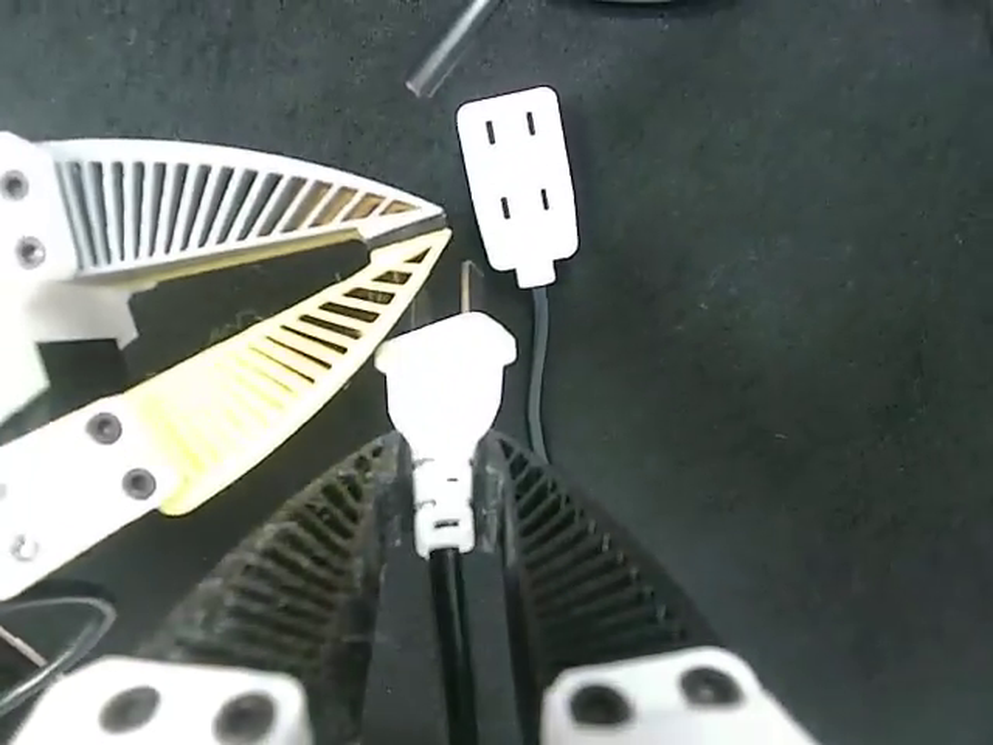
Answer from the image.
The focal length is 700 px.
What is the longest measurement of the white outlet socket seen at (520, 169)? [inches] 2.2 inches
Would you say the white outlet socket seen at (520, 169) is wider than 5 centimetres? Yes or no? no
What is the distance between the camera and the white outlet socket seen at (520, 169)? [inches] 8.1 inches
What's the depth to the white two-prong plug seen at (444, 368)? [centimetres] 12.8 centimetres
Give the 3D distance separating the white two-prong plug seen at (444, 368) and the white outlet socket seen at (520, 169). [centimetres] 9.7 centimetres
